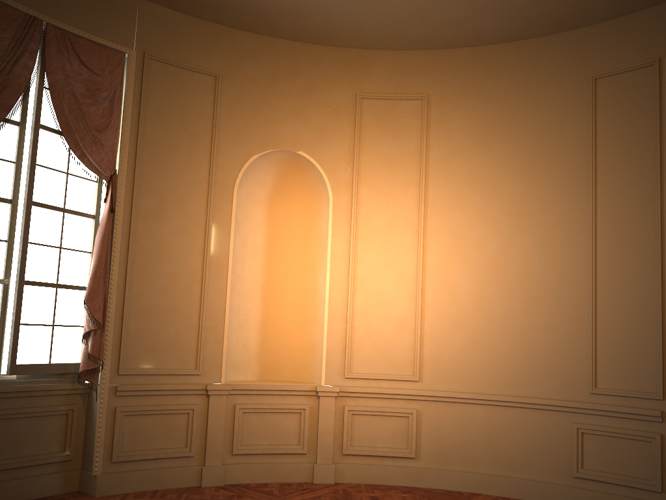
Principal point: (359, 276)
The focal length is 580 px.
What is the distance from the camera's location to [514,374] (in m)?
5.24

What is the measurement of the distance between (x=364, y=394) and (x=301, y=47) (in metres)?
3.48

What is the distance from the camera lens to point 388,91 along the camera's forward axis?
19.0 feet

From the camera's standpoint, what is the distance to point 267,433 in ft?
17.5

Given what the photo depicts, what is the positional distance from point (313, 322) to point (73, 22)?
332 centimetres

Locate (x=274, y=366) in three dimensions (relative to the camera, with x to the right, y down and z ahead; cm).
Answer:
(-86, 92, 586)

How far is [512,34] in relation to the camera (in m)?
5.45

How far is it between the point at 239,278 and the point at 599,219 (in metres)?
3.37

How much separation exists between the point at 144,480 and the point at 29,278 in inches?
74.5

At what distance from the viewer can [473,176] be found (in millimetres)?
5570

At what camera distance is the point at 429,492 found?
5.18 metres

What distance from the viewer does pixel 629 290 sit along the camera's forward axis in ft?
15.8

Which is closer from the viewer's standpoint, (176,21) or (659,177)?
(659,177)

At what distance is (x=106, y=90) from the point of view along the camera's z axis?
189 inches

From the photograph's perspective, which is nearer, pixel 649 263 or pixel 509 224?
pixel 649 263

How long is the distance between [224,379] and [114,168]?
2099 mm

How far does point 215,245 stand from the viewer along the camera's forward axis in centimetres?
532

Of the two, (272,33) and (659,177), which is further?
(272,33)

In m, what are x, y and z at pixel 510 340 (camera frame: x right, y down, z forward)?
(1.39, 0.59, 5.28)

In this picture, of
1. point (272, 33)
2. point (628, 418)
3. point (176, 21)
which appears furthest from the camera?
point (272, 33)

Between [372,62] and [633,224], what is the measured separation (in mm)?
2947

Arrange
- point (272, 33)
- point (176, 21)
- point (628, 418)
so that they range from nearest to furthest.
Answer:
point (628, 418) < point (176, 21) < point (272, 33)

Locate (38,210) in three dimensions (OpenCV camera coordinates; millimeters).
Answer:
(-2530, -520, 4547)
